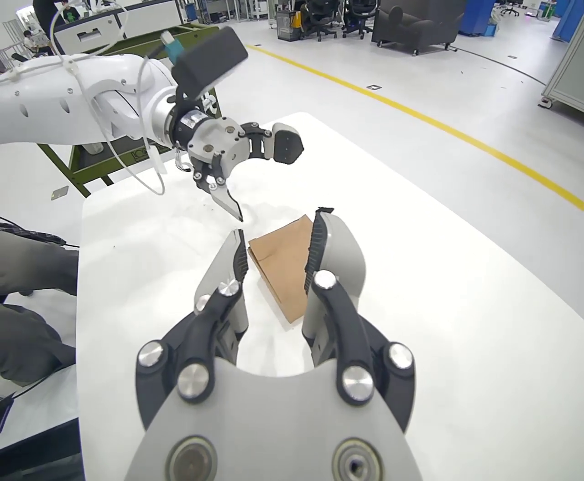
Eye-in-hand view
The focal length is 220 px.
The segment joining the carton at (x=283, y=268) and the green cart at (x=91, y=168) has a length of 97 centimetres.
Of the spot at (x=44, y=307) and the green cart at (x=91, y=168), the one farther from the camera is the spot at (x=44, y=307).
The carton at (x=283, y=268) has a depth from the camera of 26 centimetres.
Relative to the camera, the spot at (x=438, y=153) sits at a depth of 145 centimetres.
